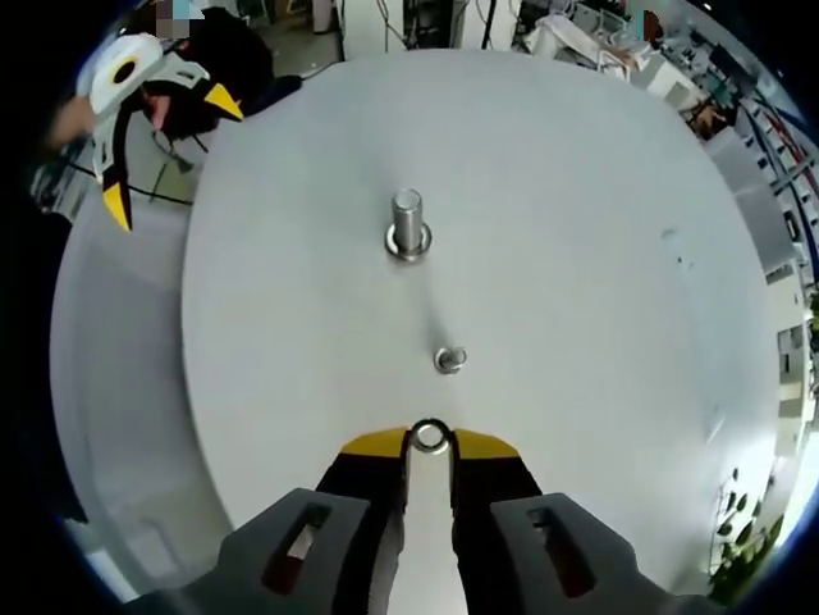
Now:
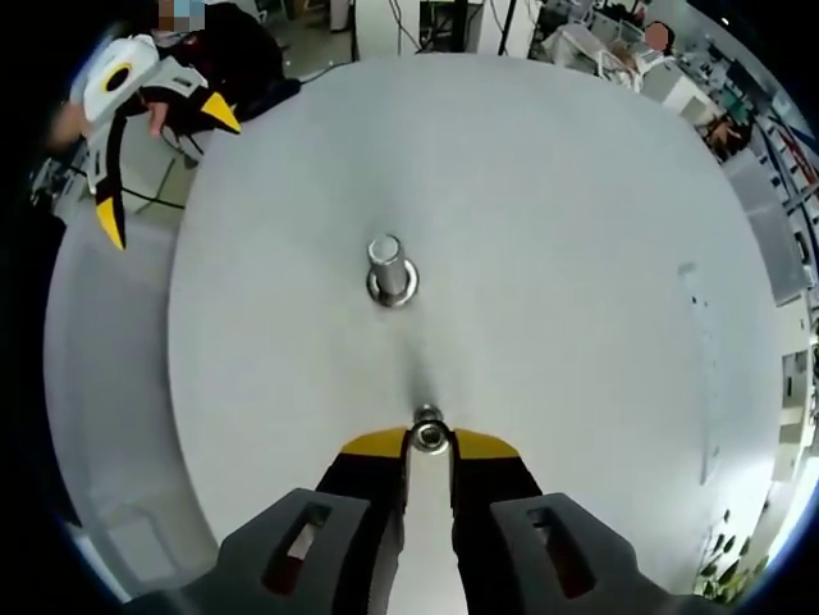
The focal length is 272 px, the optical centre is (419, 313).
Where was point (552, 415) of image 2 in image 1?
[561, 362]
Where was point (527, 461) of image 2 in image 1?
[543, 408]
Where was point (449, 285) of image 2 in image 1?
[458, 244]
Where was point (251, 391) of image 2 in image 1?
[269, 355]
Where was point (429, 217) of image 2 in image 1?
[435, 187]
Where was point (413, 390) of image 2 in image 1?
[432, 342]
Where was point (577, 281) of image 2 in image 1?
[573, 241]
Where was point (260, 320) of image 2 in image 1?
[278, 286]
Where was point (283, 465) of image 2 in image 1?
[302, 429]
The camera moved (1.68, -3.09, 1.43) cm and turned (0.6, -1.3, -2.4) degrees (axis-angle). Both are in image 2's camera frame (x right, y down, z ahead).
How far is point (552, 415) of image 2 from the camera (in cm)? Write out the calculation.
In image 1: (561, 362)
Lens distortion: too large to triangulate
Depth by eye ≈ 17.7 cm
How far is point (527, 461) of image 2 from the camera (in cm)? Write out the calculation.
In image 1: (543, 408)
Lens distortion: too large to triangulate
Depth by eye ≈ 16.9 cm
